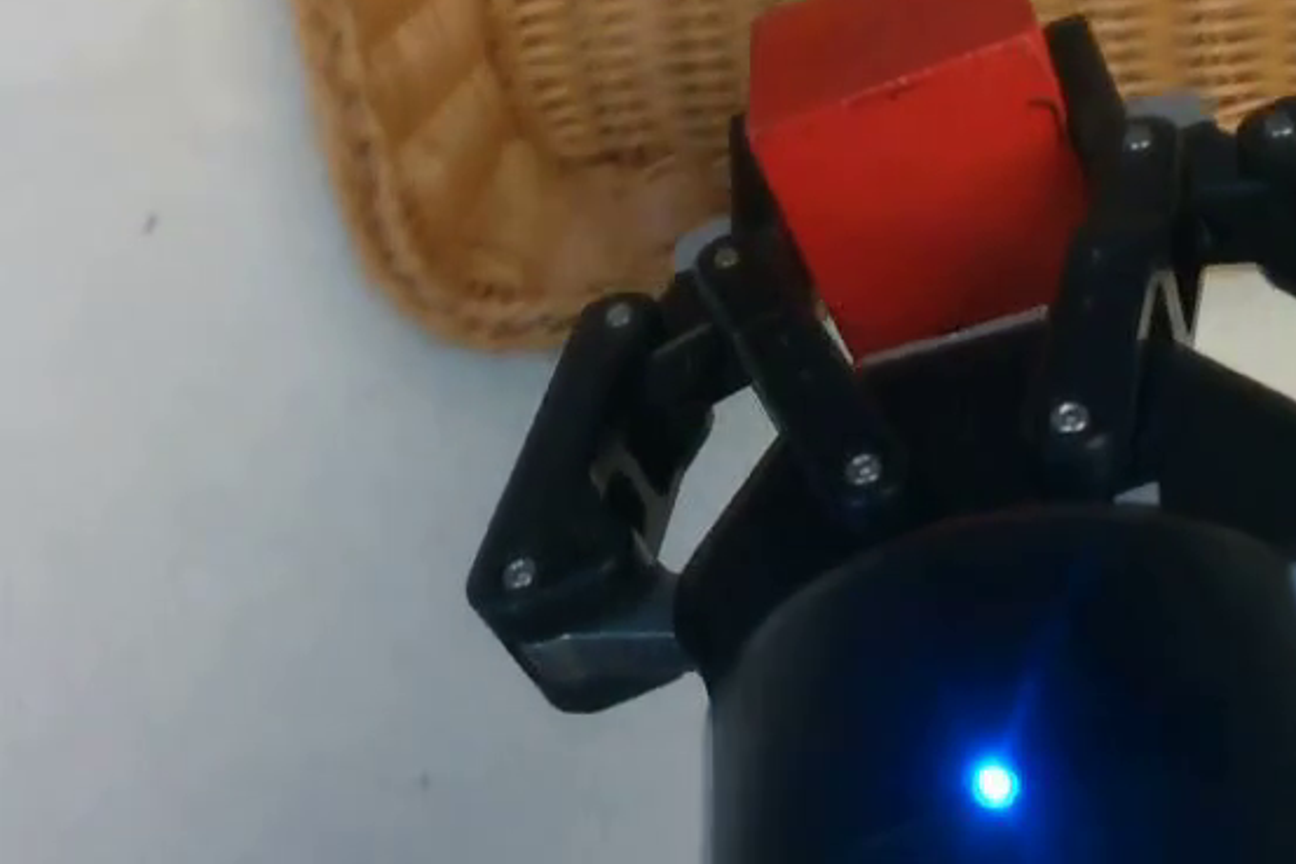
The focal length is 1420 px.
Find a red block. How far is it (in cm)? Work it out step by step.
Location: (945, 151)
Endpoints: (778, 203), (1059, 99)
Span in pixels = √((1059 − 778)² + (203 − 99)²) = 300 px
Actual span ≈ 3.9 cm
Distance from the camera = focal length × actual span ÷ span in pixels = 1420 × 3.9 ÷ 300 = 18.5 cm
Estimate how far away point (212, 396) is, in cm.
39.9
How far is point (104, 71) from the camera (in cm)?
36.8
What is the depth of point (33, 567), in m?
0.416
